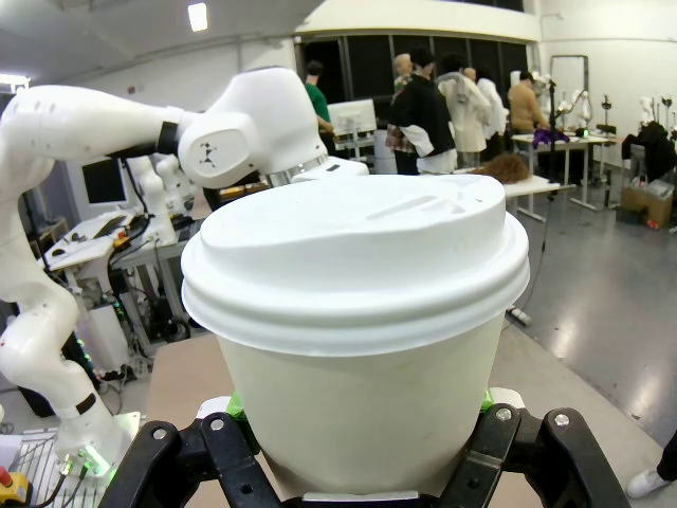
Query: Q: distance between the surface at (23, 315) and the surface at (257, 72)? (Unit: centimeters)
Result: ~59.5 centimetres
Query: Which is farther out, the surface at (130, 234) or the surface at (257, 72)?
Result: the surface at (130, 234)
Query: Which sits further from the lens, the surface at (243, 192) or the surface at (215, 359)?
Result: the surface at (243, 192)
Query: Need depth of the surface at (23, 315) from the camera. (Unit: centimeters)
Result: ~53.6 centimetres
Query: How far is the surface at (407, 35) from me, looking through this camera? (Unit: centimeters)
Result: ~573.9 centimetres
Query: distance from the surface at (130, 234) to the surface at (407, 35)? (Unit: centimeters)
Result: ~571.2 centimetres
